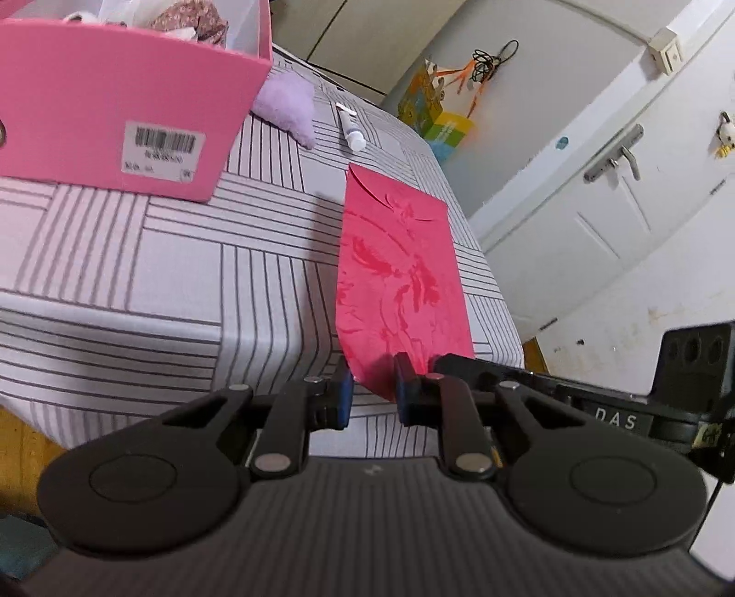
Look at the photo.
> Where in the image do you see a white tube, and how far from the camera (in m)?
(351, 128), 0.360 m
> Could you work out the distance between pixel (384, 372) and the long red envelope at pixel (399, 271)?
0.068 m
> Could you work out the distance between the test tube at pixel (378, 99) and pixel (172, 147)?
test tube not found
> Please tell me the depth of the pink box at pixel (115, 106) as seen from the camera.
0.124 m
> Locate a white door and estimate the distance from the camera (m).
(619, 174), 0.734 m
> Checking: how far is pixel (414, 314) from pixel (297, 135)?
0.236 m
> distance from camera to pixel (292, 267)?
0.234 m
